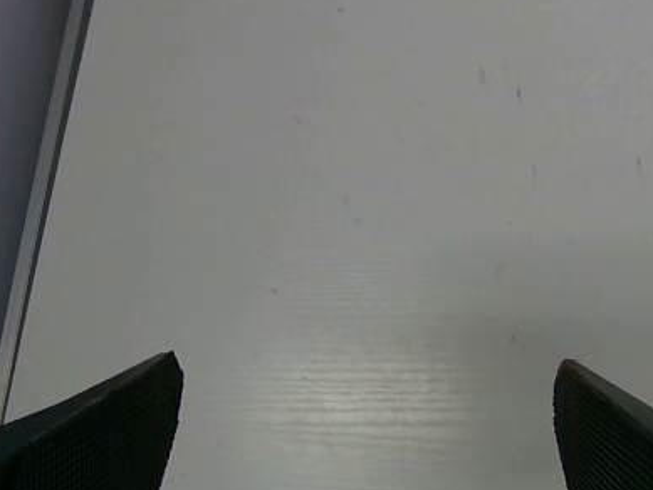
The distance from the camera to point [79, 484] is 10.5 centimeters.
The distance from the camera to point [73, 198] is 43.9 centimeters.
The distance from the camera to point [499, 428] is 34.3 centimeters.
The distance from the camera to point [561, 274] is 36.8 centimeters.
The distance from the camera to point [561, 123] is 40.4 centimeters.
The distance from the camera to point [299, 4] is 46.8 centimeters.
